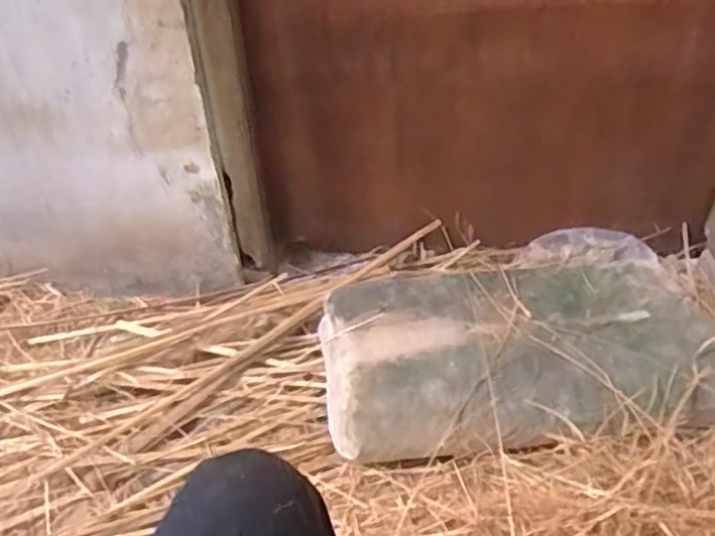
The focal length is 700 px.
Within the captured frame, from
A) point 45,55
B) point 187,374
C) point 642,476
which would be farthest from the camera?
point 187,374

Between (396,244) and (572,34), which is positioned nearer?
(572,34)

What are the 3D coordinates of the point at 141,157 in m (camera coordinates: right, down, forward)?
(-0.369, -0.189, 1.181)

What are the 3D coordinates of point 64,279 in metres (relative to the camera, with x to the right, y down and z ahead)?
(-0.586, 0.023, 1.374)

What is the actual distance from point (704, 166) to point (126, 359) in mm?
1033

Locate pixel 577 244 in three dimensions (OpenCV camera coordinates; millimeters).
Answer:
(408, -44, 1333)

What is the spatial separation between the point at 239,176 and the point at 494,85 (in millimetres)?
465

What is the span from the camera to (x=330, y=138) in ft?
4.25

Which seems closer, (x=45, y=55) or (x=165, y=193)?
(x=45, y=55)

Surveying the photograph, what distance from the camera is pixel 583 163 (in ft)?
4.09

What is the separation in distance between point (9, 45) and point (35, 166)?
240 millimetres

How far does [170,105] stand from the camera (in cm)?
110.1

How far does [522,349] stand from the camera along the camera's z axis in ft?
3.48

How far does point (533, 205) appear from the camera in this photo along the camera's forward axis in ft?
4.28

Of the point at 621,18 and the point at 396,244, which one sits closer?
the point at 621,18

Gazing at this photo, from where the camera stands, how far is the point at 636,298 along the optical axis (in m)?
1.17

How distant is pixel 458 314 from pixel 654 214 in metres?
0.44

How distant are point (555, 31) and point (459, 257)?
0.45 meters

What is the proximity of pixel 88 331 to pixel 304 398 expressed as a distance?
1.446 feet

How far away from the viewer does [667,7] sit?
1.06 metres

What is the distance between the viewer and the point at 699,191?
1257 millimetres

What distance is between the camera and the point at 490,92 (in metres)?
1.18

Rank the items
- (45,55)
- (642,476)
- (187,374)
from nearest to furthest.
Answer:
(642,476)
(45,55)
(187,374)
